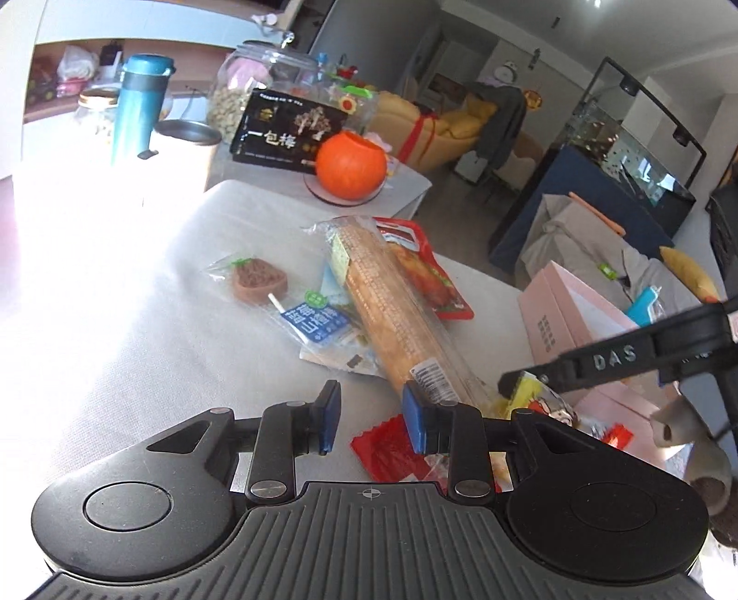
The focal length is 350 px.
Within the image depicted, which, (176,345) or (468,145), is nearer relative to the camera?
(176,345)

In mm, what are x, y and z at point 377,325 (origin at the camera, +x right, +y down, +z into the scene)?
(4, 14, 192)

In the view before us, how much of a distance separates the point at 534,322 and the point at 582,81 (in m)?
5.58

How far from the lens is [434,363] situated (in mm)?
163

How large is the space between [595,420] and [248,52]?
89.0 centimetres

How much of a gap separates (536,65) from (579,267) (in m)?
4.67

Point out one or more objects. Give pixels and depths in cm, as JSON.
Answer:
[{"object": "red wrapper", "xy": [388, 453], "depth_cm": 14.9}, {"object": "orange pumpkin bucket", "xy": [352, 166], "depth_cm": 65.8}, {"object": "blue-label packet", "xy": [318, 324], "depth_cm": 20.0}, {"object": "black plum bag", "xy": [286, 129], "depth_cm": 67.1}, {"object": "teal flask", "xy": [138, 106], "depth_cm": 30.2}]

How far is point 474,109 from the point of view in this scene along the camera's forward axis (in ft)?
6.04

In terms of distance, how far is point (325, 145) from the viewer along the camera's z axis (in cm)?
67.6

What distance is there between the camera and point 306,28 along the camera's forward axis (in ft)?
6.67

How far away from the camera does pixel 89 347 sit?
0.436 ft

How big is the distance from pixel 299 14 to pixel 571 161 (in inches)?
83.71

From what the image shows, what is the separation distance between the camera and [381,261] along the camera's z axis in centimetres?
21.7

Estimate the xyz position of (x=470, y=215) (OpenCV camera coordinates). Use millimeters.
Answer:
(845, -711, 2762)

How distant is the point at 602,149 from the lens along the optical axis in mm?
1637

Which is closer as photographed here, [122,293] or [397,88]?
[122,293]

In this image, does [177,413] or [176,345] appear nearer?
[177,413]

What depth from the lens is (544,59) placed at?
3.77 meters
